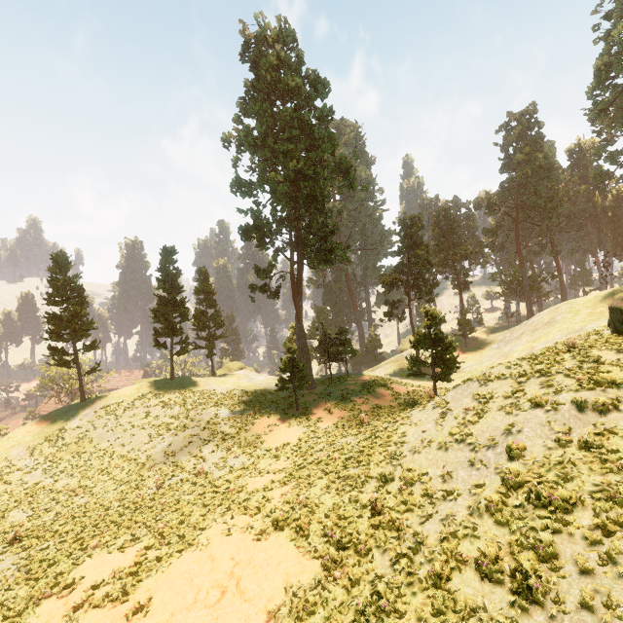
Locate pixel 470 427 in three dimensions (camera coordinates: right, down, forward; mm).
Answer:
(6566, 4799, 12852)

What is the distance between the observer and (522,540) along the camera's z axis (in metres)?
7.57

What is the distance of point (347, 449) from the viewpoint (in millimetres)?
16766

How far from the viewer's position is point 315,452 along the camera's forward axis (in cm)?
1897

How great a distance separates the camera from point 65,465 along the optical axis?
2630 cm

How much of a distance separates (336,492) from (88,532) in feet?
41.0

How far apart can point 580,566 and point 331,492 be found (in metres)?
8.79

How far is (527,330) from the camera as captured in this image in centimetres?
4378

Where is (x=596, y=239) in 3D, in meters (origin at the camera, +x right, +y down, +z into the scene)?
(58.96, -14.81, 64.50)

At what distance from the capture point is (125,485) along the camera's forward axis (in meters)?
21.9

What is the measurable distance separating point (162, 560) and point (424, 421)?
12640 mm

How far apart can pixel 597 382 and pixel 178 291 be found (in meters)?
38.6

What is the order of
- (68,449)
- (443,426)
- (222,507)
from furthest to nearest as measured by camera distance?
1. (68,449)
2. (222,507)
3. (443,426)

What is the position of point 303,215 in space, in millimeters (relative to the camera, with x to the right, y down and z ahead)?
(-906, -10494, 34094)

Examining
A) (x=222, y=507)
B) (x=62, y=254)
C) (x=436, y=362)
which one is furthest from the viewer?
(x=62, y=254)

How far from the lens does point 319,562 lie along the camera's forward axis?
1032 centimetres

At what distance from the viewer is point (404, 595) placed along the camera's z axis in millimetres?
7922

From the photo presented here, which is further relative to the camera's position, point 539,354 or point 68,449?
point 68,449

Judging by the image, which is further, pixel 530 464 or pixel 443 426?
pixel 443 426

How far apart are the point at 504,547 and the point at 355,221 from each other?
2732 inches

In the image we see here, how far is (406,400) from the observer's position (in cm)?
2959

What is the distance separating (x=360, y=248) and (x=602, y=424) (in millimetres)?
65202

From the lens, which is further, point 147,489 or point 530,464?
point 147,489
